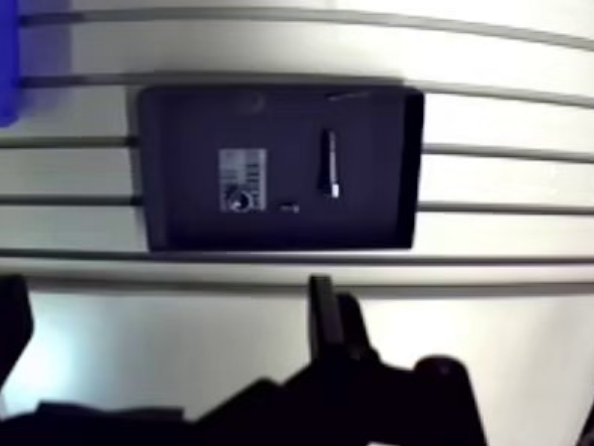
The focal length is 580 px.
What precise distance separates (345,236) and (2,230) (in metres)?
0.296

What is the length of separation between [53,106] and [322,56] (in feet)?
0.702

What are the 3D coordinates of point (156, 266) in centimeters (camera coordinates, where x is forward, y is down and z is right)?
(48.2, 3.7, -11.9)

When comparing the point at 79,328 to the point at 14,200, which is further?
the point at 79,328

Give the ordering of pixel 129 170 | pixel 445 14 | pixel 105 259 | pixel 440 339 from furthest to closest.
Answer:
1. pixel 440 339
2. pixel 105 259
3. pixel 129 170
4. pixel 445 14

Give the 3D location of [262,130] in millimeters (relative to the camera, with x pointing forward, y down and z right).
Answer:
(436, -70, -26)

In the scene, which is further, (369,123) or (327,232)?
(327,232)

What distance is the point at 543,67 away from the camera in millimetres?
437

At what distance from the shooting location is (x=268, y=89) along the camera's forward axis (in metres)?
0.410

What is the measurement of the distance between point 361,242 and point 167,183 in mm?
162

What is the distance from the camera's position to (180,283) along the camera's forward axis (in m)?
0.488

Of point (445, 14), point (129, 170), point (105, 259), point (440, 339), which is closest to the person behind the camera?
point (445, 14)

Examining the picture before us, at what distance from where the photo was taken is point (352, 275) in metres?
0.497

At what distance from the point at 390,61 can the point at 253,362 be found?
28.7cm

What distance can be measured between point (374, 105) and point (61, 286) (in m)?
0.304

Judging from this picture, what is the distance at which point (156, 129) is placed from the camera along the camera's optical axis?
1.341 ft

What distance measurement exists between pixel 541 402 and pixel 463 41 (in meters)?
0.381

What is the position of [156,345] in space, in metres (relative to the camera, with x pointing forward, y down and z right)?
(0.499, 0.109, -0.125)

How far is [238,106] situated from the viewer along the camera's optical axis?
1.404 ft

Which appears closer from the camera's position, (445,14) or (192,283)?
(445,14)

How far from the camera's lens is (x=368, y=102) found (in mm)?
434

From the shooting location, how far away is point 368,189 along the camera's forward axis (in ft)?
1.508

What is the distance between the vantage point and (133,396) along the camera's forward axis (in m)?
0.521
